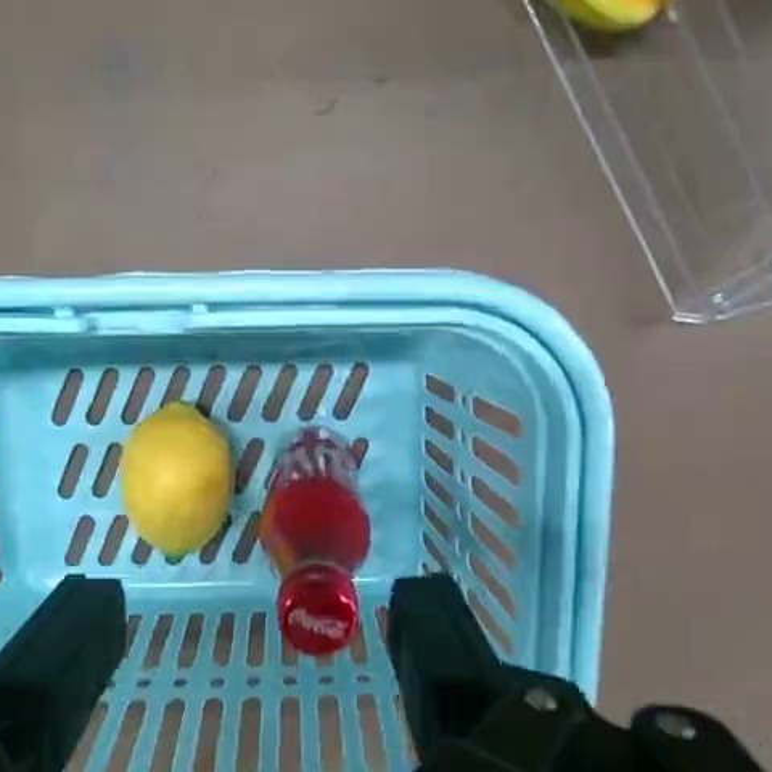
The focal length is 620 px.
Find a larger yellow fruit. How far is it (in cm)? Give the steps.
Location: (176, 459)
Opposite edges: (130, 432), (221, 523)
Size in pixels = √((221 − 130)² + (523 − 432)²) = 129 px
Physical size ≈ 7.3 cm
Distance from the camera = focal length × physical size / size in pixels = 620 × 7.3 / 129 = 35.1 cm
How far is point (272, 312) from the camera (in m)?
0.204
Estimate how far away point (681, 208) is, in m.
0.367
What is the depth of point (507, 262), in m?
0.373
